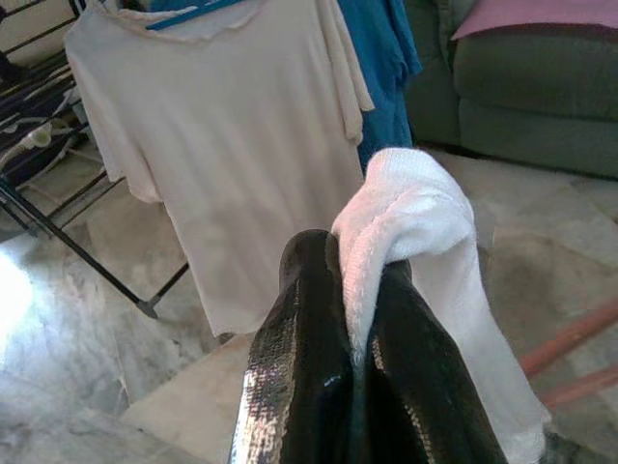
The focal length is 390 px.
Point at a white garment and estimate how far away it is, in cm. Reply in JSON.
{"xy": [226, 115], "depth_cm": 65.6}
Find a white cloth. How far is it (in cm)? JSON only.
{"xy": [410, 212], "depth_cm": 7.6}
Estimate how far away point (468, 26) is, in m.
0.864
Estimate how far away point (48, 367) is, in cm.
102.2
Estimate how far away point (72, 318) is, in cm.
112.2
